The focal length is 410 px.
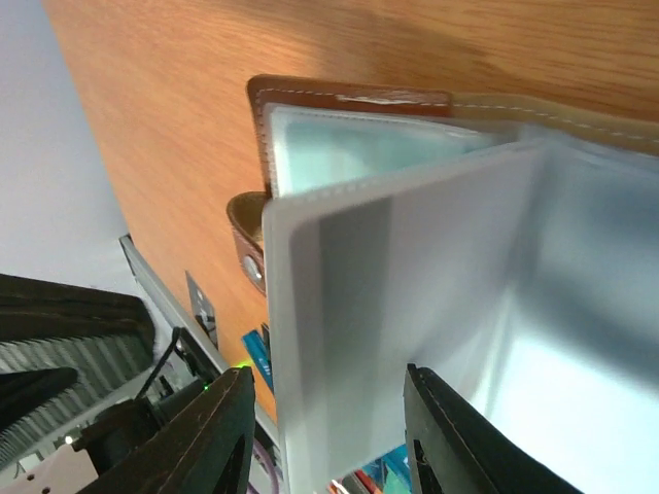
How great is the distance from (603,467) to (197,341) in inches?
17.08

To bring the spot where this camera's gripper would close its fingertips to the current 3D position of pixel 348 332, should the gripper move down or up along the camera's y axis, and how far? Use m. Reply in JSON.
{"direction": "up", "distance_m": 0.018}

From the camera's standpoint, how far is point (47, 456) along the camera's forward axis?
357 mm

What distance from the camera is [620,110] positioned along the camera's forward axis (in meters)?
0.07

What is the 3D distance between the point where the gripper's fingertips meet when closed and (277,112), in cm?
7.0

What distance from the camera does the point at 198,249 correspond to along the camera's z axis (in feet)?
1.05

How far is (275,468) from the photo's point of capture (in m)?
0.42

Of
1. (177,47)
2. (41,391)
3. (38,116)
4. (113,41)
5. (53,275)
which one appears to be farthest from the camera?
(53,275)

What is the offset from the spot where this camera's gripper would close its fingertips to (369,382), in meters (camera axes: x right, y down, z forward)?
(0.008, -0.005, -0.010)

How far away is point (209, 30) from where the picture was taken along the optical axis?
166 millimetres

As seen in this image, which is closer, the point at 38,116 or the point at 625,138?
the point at 625,138

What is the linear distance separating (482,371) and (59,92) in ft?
1.86

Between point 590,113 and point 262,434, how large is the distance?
0.41 metres

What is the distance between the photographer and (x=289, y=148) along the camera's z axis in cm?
10.9

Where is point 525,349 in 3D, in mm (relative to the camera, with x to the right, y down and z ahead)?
(47, 25, 96)

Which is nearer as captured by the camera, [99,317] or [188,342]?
[99,317]

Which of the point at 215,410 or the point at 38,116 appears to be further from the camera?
the point at 38,116

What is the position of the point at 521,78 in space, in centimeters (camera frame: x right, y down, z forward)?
(3.9, -3.3, 8.1)

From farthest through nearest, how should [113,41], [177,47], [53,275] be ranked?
[53,275], [113,41], [177,47]

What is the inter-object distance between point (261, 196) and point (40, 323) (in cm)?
7.7

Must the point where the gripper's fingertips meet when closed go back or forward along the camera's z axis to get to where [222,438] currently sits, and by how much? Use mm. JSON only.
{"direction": "back", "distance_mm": 22}

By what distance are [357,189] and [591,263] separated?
0.05m

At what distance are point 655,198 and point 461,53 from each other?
1.88 inches

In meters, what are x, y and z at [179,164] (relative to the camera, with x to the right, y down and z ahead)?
(-0.097, -0.053, 0.267)

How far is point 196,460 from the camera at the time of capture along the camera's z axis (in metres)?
0.06

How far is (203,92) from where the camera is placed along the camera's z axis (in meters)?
0.20

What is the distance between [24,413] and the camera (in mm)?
86
